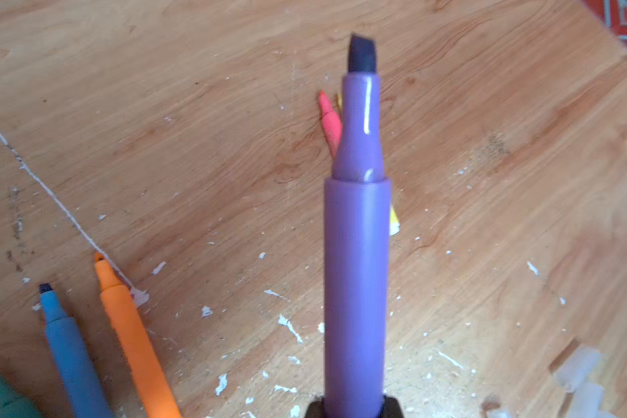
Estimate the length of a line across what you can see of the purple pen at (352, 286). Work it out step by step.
Real size ≈ 1.4 cm
Edges: (324, 286), (387, 287)
Apparent size = sqrt((387 - 324)^2 + (287 - 286)^2) = 63 px
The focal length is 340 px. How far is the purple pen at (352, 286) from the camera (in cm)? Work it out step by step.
Depth = focal length * real size / apparent size = 340 * 1.4 / 63 = 7.6 cm
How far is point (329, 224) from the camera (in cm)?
7.3
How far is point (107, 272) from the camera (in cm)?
21.8
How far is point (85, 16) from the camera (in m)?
0.28
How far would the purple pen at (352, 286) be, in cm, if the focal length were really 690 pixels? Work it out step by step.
Depth = focal length * real size / apparent size = 690 * 1.4 / 63 = 15.3 cm
